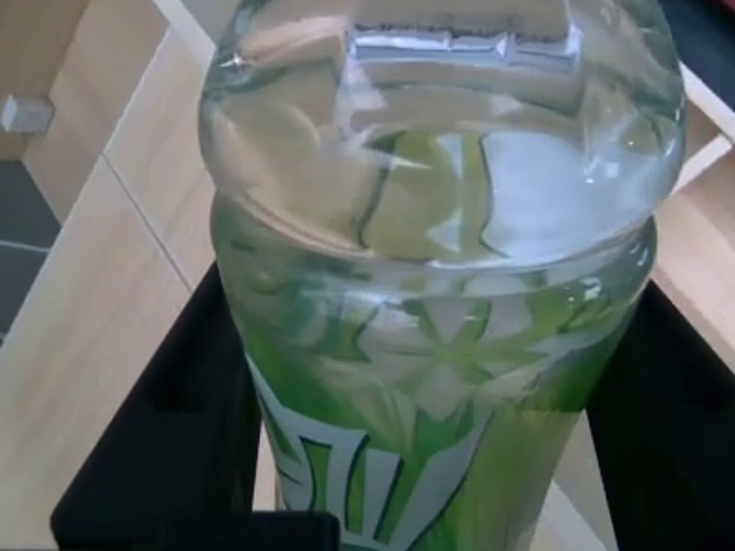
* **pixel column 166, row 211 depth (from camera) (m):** 0.40
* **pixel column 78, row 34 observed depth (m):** 1.28
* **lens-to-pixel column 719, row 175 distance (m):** 0.64
